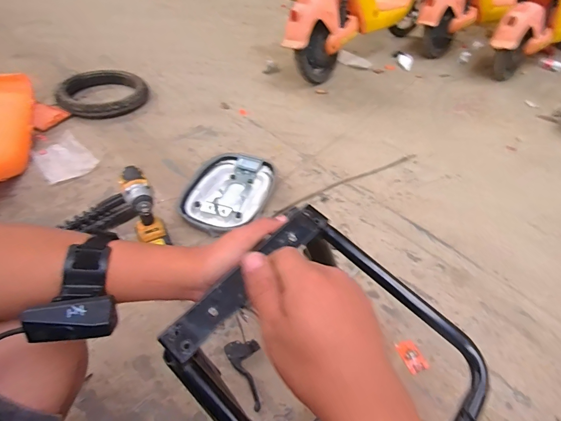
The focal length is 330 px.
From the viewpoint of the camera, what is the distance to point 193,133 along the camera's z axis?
1460 mm

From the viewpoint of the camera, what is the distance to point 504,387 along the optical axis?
74.2cm

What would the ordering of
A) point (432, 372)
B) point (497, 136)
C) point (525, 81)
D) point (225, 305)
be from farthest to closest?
point (525, 81), point (497, 136), point (432, 372), point (225, 305)

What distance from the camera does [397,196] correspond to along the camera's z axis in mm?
1206

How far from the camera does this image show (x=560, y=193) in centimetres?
121.2

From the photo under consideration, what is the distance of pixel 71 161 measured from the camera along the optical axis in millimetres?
1234

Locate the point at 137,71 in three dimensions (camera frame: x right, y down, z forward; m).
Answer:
(-0.770, -0.755, 1.865)

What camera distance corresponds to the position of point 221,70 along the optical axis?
1.957 meters

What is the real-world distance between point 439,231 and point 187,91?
1474mm

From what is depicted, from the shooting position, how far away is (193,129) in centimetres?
147.2

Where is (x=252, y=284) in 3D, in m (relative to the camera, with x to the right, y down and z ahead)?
(-0.019, 0.054, 0.242)

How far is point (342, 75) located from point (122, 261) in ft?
6.116

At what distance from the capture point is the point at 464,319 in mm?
842

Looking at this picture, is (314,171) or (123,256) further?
(314,171)

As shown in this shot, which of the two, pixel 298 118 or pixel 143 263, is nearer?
pixel 143 263

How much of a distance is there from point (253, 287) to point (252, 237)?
0.130 meters

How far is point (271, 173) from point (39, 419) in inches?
37.99

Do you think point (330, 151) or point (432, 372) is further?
point (330, 151)

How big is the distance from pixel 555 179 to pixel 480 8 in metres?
1.506

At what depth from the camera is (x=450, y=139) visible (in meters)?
1.506

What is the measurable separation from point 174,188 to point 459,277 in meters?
0.974

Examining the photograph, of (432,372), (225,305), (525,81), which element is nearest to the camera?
(225,305)

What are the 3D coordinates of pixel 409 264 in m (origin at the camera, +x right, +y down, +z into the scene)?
(0.402, 0.167, 0.990)
